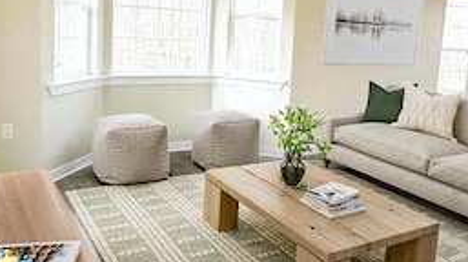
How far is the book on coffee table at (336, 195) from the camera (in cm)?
266.2
